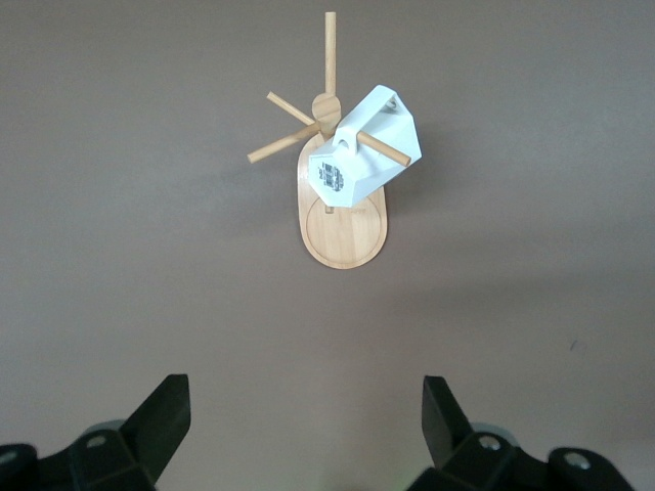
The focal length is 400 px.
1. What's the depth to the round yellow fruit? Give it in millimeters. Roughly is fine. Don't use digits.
Not in the image.
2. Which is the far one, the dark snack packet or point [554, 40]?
Can't see any dark snack packet.
